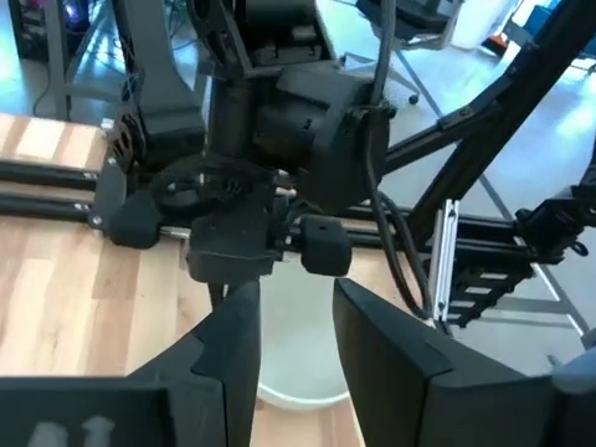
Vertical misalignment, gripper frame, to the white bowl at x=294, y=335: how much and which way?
19.5 cm down.

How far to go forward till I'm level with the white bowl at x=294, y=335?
26.1 cm.

